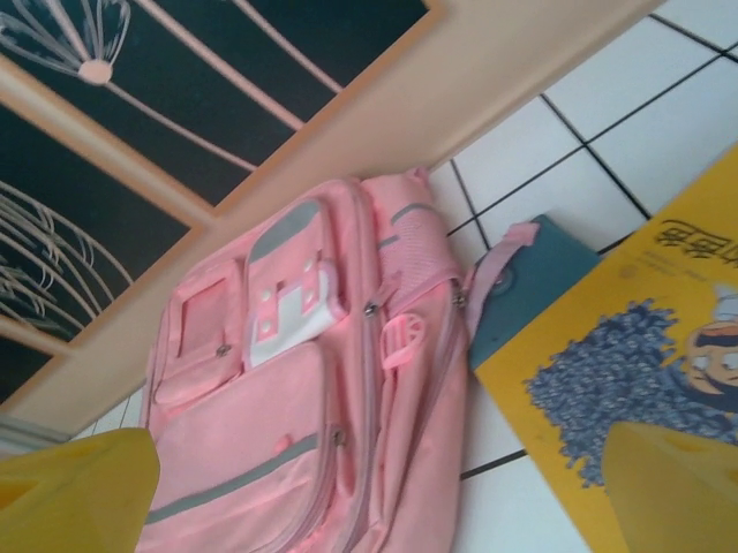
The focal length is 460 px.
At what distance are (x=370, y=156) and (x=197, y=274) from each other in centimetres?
23.9

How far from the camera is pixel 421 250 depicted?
0.336 meters

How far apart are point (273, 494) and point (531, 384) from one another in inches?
6.82

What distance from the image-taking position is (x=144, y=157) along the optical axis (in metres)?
0.477

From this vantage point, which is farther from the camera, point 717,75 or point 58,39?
point 58,39

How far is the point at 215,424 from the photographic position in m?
0.383

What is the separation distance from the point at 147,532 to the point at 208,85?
1.300 feet

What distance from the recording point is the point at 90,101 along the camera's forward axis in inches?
17.08

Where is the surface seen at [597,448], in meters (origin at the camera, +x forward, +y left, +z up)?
(0.220, -0.112, -0.082)

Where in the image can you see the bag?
(287, 403)

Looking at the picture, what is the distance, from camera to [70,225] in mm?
527

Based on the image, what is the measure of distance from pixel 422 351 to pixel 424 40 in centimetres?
29.7

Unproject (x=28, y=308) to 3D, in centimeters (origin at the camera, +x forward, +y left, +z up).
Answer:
(61.2, 46.2, -3.6)

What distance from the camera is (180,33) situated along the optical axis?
0.400 metres

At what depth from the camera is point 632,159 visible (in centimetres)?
31.3

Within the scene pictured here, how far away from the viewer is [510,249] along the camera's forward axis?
0.315 metres

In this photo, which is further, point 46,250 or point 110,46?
point 46,250

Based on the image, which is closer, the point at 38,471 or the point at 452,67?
the point at 38,471

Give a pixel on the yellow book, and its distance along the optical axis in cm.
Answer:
(622, 346), 23.7 cm
